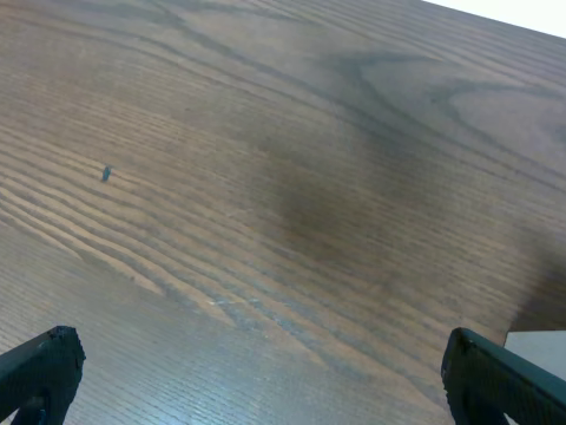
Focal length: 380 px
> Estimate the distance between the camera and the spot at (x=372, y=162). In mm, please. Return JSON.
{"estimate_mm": 330}
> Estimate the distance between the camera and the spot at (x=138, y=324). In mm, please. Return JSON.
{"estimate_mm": 284}
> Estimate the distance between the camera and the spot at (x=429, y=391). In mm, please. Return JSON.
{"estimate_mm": 276}
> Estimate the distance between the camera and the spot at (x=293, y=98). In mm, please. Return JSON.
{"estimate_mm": 348}
